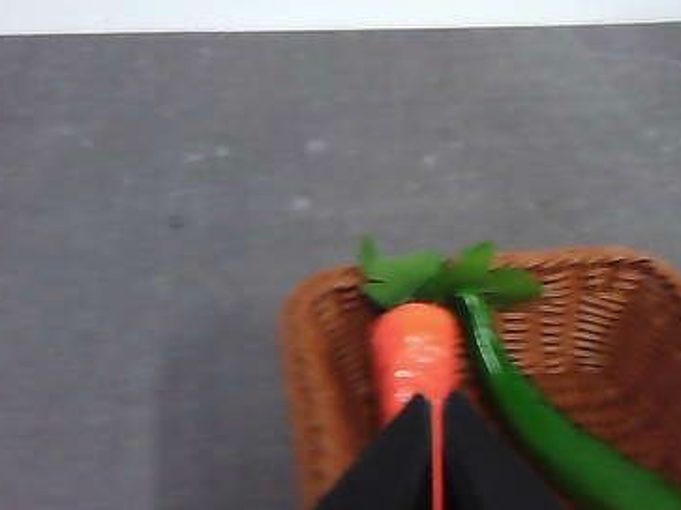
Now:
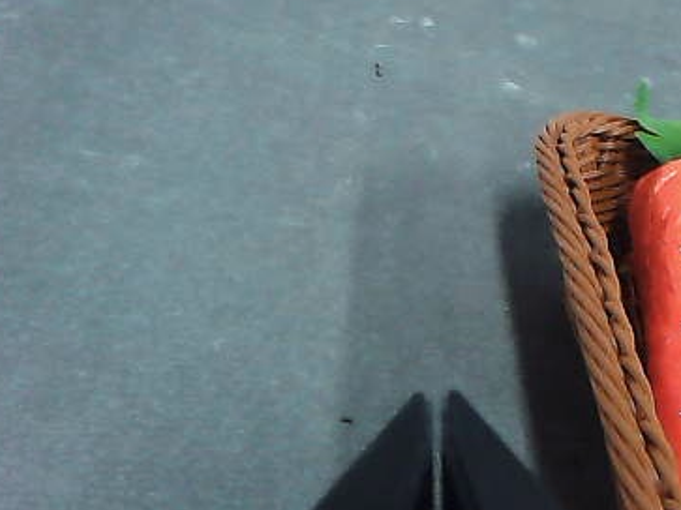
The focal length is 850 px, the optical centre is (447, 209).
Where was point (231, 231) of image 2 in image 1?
[45, 445]
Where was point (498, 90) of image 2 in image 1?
[289, 212]
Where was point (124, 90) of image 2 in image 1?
out of view
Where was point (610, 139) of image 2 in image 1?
[348, 290]
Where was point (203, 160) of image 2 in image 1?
[15, 375]
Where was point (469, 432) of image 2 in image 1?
on the gripper
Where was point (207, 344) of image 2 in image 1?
out of view
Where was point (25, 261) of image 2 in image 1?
out of view
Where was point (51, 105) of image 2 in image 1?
out of view
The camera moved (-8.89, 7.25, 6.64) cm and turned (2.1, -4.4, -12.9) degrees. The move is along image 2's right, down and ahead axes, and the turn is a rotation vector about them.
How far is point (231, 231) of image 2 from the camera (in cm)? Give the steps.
Same point in image 1: (45, 445)
Lens distortion: small
Corrected for the turn = (45, 445) rotated by (-2.1, 4.4, 12.9) degrees = (74, 383)
Shift in x = 74 − 231 = -157 px
Pixels from centre = 74 − 447 = -373 px
Depth = (focal length × move right − pixels from centre × move ahead) ÷ shift = (850 × (-8.89) − (-373) × 6.64) ÷ (-157) = (-7556.5 − (-2476.72)) ÷ (-157) = -5079.78 ÷ (-157) = 32.4 cm
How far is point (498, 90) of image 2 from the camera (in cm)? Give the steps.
Same point in image 1: (289, 212)
Lens distortion: small
Corrected for the turn = (289, 212) rotated by (-2.1, 4.4, 12.9) degrees = (355, 215)
Shift in x = 355 − 498 = -143 px
Pixels from centre = 355 − 447 = -92 px
Depth = (focal length × move right − pixels from centre × move ahead) ÷ shift = (850 × (-8.89) − (-92) × 6.64) ÷ (-143) = (-7556.5 − (-610.88)) ÷ (-143) = -6945.62 ÷ (-143) = 48.6 cm
